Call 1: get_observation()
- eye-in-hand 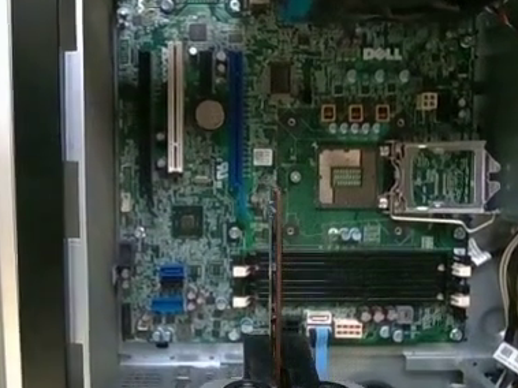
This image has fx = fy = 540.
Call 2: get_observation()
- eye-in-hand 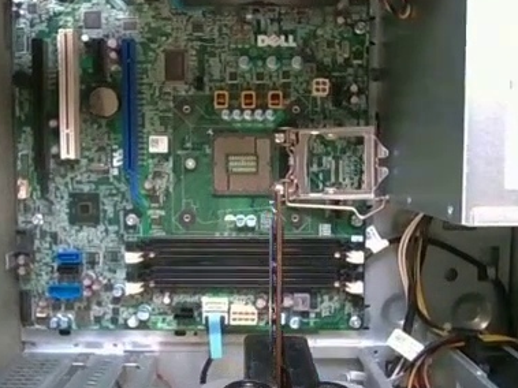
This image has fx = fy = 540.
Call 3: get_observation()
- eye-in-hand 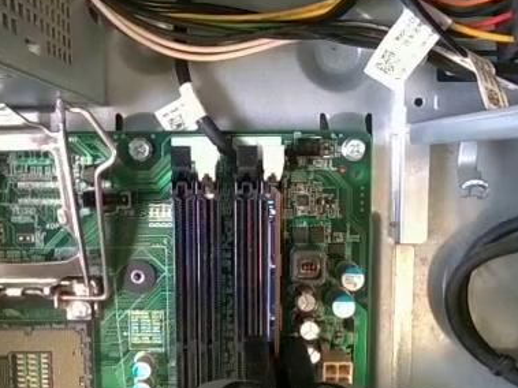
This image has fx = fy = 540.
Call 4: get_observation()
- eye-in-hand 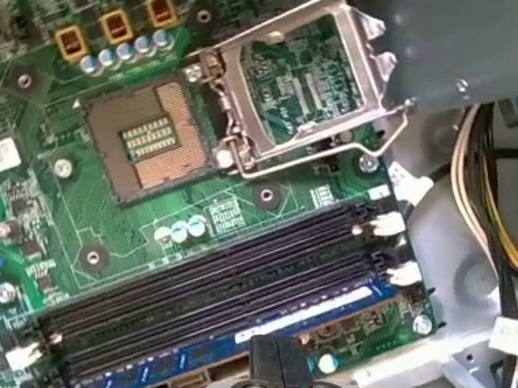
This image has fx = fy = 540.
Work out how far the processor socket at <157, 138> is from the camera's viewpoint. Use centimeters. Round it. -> 21 cm
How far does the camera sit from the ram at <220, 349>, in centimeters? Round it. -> 20 cm
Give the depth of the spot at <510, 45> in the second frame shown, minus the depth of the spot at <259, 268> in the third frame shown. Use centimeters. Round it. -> 6 cm
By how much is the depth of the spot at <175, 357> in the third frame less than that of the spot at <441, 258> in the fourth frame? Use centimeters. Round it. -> 5 cm
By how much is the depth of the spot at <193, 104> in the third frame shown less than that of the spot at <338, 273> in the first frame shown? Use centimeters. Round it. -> 20 cm
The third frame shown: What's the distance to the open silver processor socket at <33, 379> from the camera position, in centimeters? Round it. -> 18 cm
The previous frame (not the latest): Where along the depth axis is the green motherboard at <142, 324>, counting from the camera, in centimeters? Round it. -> 18 cm
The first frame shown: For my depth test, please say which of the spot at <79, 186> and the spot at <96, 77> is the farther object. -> the spot at <96, 77>
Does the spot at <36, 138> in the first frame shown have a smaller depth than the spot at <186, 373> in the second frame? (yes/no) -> yes
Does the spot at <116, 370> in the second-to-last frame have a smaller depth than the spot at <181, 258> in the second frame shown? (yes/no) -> yes
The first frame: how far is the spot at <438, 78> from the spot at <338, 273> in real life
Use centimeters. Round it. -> 15 cm
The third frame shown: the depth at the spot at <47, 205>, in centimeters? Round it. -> 18 cm
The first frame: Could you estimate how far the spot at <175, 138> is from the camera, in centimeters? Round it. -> 36 cm
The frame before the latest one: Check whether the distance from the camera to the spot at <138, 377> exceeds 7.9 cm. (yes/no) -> yes
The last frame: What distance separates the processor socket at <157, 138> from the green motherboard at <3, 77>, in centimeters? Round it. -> 7 cm
